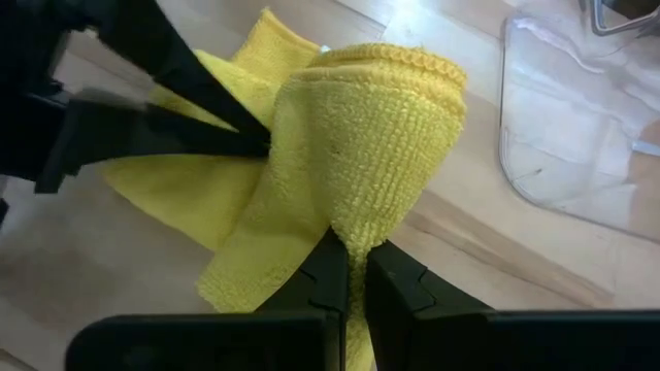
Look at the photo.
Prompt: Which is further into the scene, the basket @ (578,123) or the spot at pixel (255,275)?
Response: the basket @ (578,123)

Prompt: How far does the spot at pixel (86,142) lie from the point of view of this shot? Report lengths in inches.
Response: approximately 3.6 inches

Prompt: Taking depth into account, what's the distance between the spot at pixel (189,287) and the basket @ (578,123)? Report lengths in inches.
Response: approximately 9.6 inches

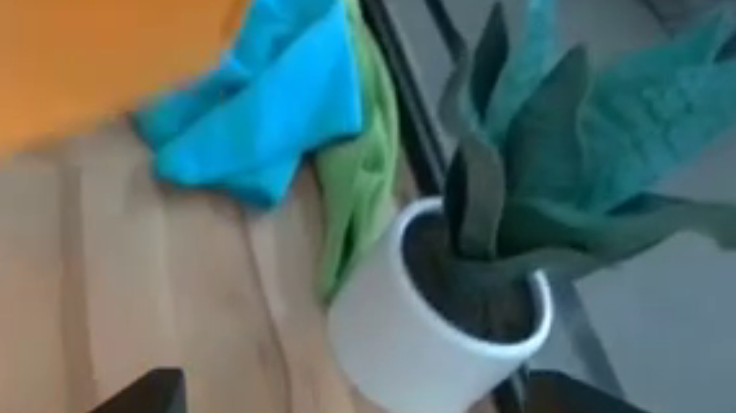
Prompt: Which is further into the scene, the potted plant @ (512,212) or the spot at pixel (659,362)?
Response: the spot at pixel (659,362)

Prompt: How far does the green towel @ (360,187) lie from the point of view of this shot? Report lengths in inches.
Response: approximately 19.5 inches

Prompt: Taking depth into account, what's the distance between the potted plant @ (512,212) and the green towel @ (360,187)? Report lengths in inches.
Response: approximately 5.6 inches

